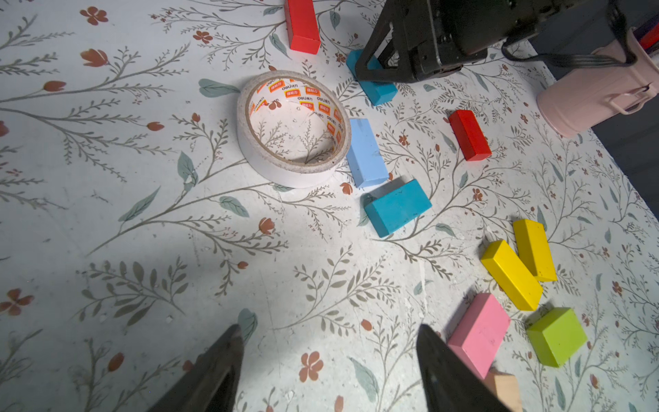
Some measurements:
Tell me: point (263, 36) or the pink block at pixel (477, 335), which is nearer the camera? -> the pink block at pixel (477, 335)
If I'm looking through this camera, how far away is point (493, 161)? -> approximately 301 mm
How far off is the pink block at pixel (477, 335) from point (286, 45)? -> approximately 308 mm
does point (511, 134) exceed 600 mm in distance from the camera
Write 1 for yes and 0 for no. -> 0
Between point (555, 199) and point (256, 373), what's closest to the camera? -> point (256, 373)
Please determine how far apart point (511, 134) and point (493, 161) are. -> approximately 78 mm
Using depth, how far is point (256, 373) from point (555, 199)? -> approximately 419 mm
